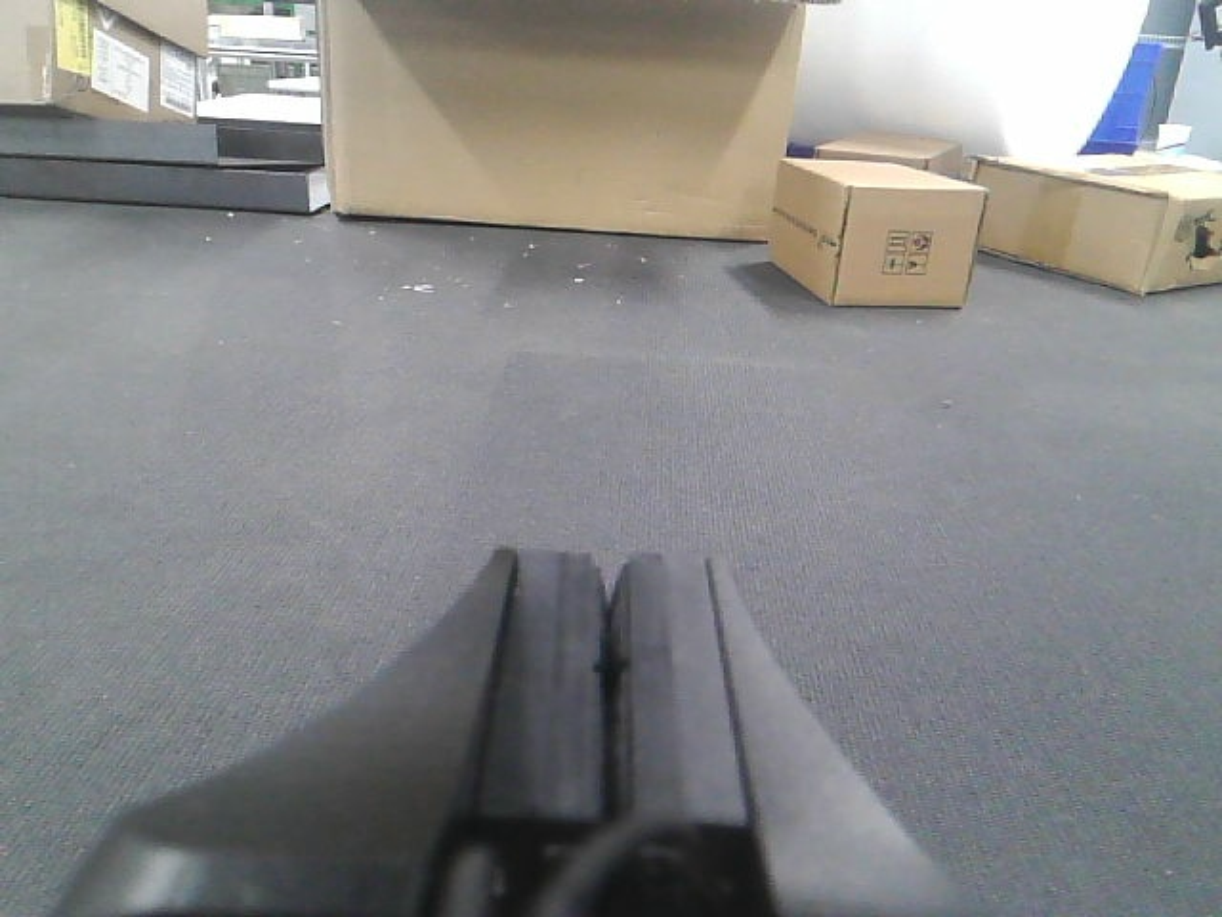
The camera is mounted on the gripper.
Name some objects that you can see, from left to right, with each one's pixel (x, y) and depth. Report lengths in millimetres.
- large cardboard box: [123, 60], 977 mm
- large cardboard box: [671, 117], 892 mm
- small cardboard box: [854, 234], 710 mm
- small cardboard box: [921, 153], 927 mm
- small cardboard box: [1138, 224], 817 mm

